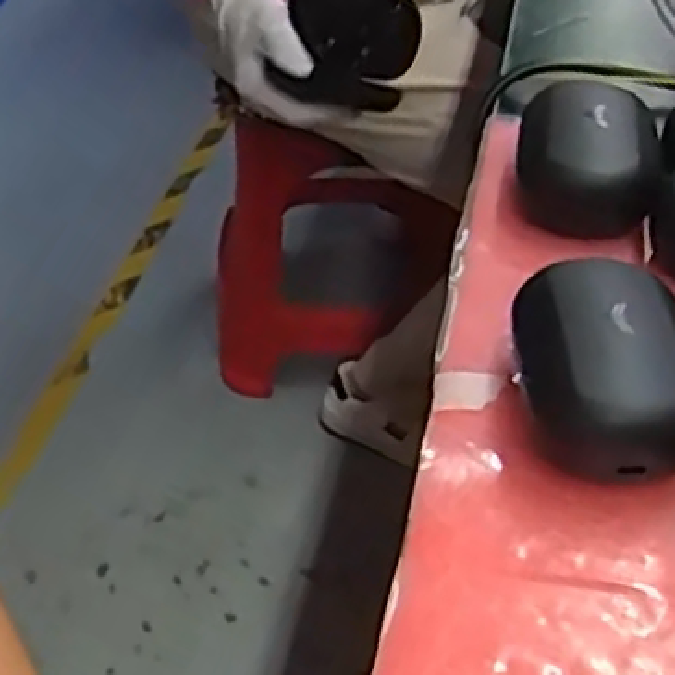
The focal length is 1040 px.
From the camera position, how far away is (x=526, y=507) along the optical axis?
31.2 cm

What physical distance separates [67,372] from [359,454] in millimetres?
430

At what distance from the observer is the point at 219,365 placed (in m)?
1.382

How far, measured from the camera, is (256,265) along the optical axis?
1364 millimetres

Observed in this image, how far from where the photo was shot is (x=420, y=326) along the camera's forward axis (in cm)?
124.4

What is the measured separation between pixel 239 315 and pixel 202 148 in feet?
1.772

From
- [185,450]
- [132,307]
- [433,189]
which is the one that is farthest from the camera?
[132,307]

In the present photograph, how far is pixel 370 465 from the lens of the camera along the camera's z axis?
126.6 centimetres

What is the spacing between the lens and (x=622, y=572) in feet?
0.958

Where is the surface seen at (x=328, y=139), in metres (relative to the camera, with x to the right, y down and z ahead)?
(-0.008, -0.211, 1.139)

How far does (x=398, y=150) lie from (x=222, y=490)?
1.515ft

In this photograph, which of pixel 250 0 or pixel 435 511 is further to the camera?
pixel 250 0

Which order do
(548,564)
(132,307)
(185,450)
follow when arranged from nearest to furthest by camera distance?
(548,564) → (185,450) → (132,307)

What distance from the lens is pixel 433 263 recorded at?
1581 millimetres

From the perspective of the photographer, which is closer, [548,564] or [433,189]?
[548,564]

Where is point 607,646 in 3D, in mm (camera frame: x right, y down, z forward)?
(73, 84, 272)

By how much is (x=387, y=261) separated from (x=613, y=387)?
1.333 metres

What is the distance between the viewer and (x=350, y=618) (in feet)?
3.675

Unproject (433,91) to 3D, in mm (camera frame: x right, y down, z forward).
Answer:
(96, -238, 1026)

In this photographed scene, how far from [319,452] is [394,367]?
0.142m

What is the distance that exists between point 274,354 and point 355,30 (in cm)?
70.0

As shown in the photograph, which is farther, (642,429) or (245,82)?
(245,82)

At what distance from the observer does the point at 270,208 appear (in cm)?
134.7
